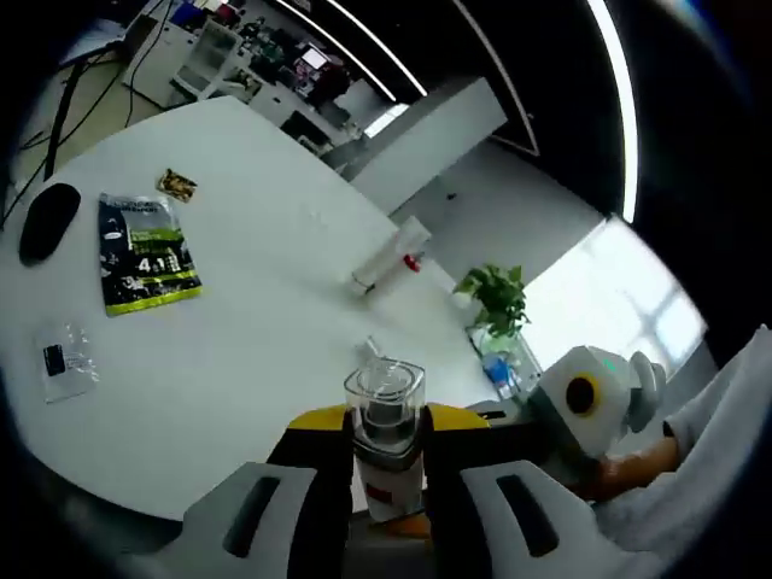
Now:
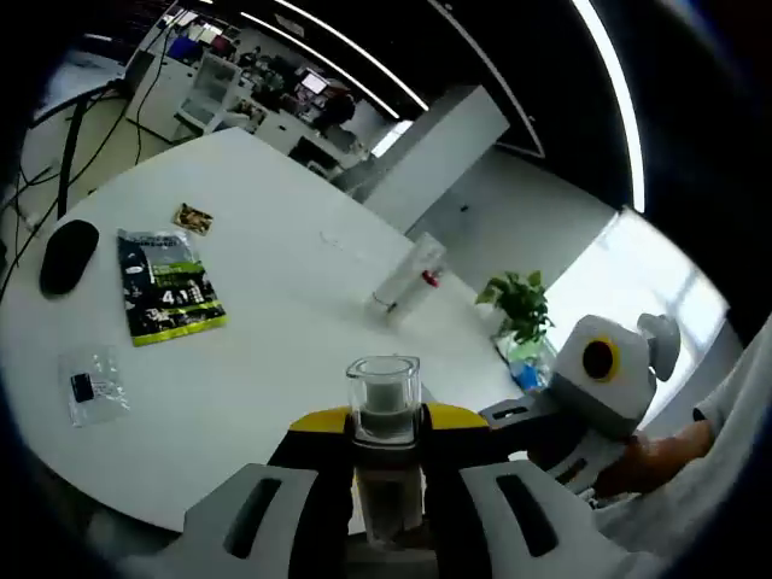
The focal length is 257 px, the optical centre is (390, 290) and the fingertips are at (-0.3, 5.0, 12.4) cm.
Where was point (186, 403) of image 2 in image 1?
[158, 378]
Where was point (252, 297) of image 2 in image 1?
[230, 269]
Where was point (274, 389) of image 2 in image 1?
[249, 366]
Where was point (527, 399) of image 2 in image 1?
[508, 405]
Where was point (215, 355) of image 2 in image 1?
[189, 327]
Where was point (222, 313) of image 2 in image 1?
[198, 283]
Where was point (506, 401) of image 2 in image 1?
[486, 401]
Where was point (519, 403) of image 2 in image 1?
[499, 406]
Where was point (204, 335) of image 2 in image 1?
[178, 306]
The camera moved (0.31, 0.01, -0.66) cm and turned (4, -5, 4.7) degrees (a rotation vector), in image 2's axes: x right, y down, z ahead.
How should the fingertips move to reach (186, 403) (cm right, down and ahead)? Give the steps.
In image 1: (158, 378)
Lens distortion: too large to triangulate
Depth by eye ~ 14.5 cm
Right of the camera ~ -16.8 cm
Down from the camera ~ 9.3 cm
Offset = (right, down, depth) - fingertips = (-16.8, 9.3, 14.5) - (-0.3, 5.0, 12.4) = (-16.5, 4.3, 2.1) cm
Between the fingers? no
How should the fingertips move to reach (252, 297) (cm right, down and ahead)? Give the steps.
In image 1: (230, 269)
Lens distortion: too large to triangulate
Depth by eye ~ 29.4 cm
Right of the camera ~ -17.6 cm
Down from the camera ~ 0.9 cm
Offset = (right, down, depth) - fingertips = (-17.6, 0.9, 29.4) - (-0.3, 5.0, 12.4) = (-17.3, -4.1, 17.0) cm
Between the fingers? no
